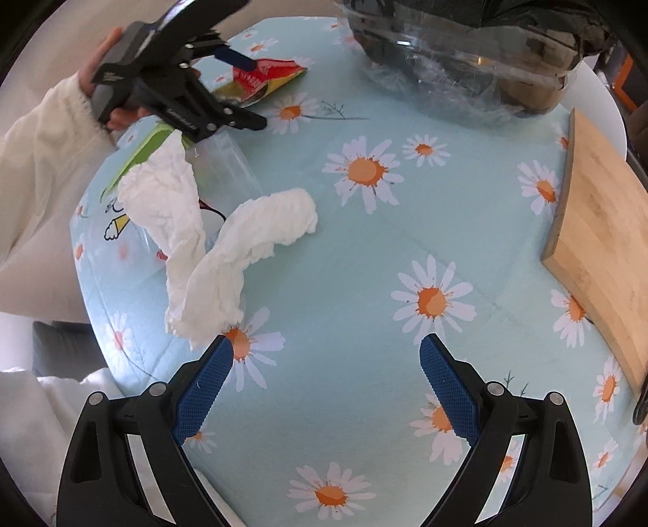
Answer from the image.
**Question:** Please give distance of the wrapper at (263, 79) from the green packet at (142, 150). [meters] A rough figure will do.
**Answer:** 0.15 m

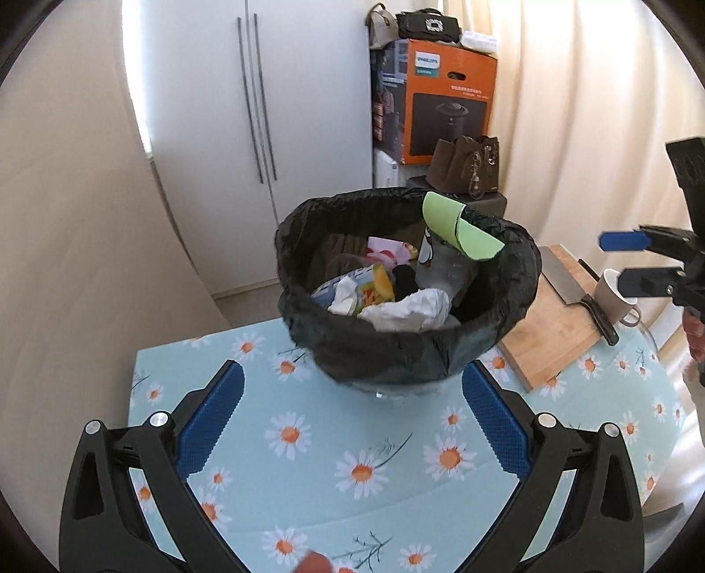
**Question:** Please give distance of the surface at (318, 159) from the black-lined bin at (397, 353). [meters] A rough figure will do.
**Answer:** 1.17 m

